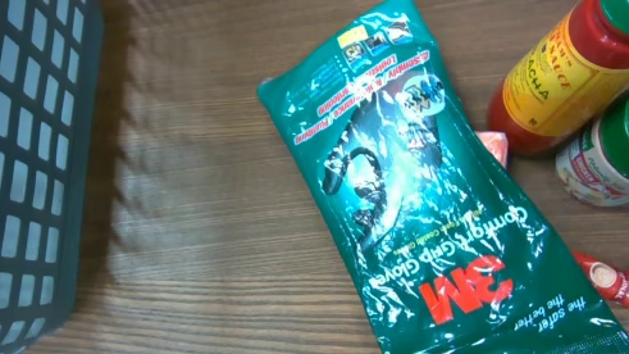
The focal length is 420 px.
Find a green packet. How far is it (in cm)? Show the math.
Location: (478, 295)
Endpoints: (354, 282), (511, 180)
Span in pixels = sqrt((511 - 354)^2 + (282 - 180)^2) = 187 px
Physical span: about 12.6 cm
Distance = focal length * physical span / span in pixels = 420 * 12.6 / 187 = 28.3 cm
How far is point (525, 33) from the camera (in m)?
0.338
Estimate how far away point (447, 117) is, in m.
0.285
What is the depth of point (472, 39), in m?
0.343
